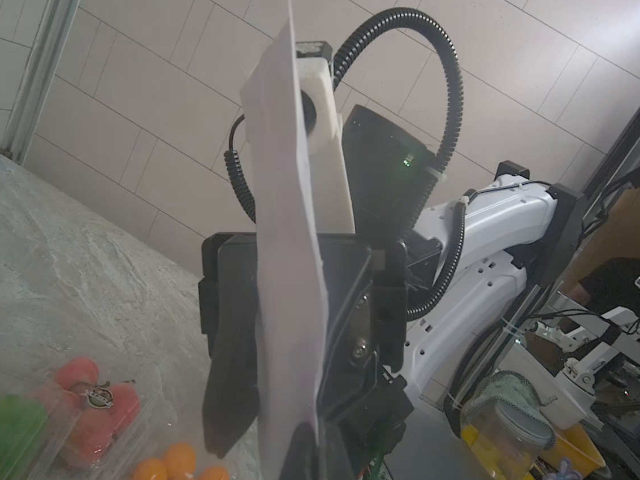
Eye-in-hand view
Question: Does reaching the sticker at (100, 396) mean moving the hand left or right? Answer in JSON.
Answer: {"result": "left"}

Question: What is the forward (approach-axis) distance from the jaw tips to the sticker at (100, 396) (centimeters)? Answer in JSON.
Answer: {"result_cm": 17.8}

